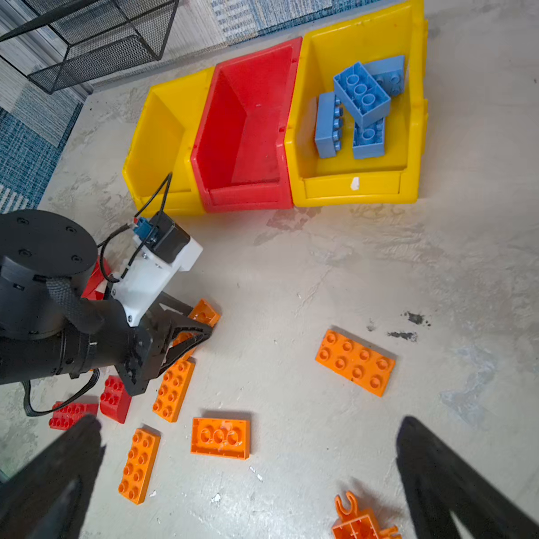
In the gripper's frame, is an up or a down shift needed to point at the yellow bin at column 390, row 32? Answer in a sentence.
For pointing at the yellow bin at column 390, row 32, the required vertical shift in the gripper's own frame is up.
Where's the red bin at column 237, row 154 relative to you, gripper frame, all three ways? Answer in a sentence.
In gripper coordinates, the offset from the fingertips to the red bin at column 237, row 154 is 1.1 cm left, 2.5 cm up and 39.3 cm forward.
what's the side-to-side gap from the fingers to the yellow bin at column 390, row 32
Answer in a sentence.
The lateral offset of the yellow bin at column 390, row 32 from the gripper fingertips is 15.0 cm right.
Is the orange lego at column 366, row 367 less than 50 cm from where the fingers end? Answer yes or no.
yes
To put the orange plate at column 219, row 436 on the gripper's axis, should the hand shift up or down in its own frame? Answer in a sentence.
To aim directly at the orange plate at column 219, row 436, the end effector must shift, in its own frame, down.
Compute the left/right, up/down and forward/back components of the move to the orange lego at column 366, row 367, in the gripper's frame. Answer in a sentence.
The fingertips will meet the orange lego at column 366, row 367 after a gripper-frame move of 10.7 cm right, 11.0 cm down and 14.0 cm forward.
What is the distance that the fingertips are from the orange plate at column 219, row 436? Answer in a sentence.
The orange plate at column 219, row 436 lies roughly 24.7 cm from the fingertips.
